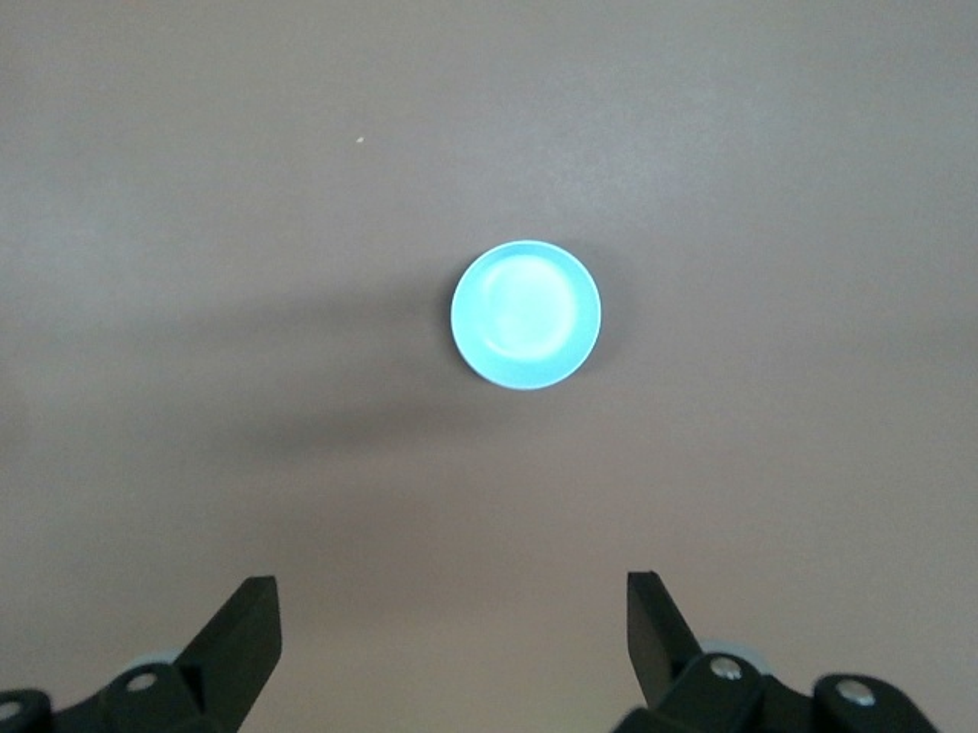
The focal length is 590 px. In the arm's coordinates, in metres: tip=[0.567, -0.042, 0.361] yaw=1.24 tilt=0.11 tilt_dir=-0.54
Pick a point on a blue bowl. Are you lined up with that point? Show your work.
Blue bowl: at (524, 304)
Going straight down, the gripper lands at: (485, 345)
Offset right in the image ≈ 0.034 m
Offset up in the image ≈ 0.035 m
Image right, in the arm's axes = (cos(yaw), sin(yaw)) = (cos(1.24), sin(1.24)) = (0.325, 0.946)
Image up, in the arm's axes = (-sin(yaw), cos(yaw)) = (-0.946, 0.325)
Move = offset right × image right + offset up × image up = 0.034 × (0.325, 0.946) + 0.035 × (-0.946, 0.325) = (-0.022, 0.044) m
Target = tip + move = (0.567, -0.042) + (-0.022, 0.044) = (0.545, 0.002) m
Distance to move = √((-0.022)² + 0.044²) = 0.049 m
Lined up (within 0.02 m)? 0.049 ≥ 0.02, so no
